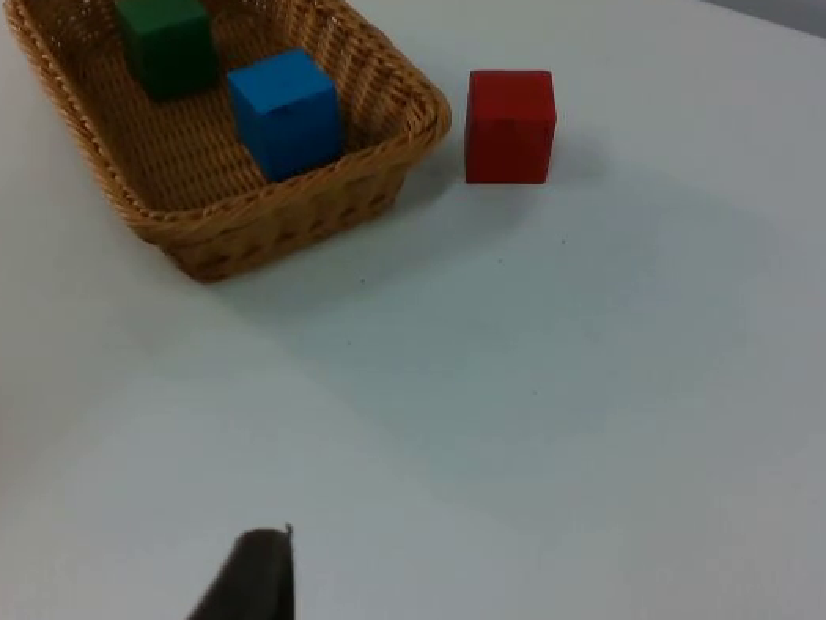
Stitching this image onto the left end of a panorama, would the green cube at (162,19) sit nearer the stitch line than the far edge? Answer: no
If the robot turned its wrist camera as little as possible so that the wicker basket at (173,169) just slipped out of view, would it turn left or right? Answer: right
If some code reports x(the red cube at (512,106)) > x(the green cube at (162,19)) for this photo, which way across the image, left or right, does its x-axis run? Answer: right
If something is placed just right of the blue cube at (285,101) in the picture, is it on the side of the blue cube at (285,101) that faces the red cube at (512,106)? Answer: yes
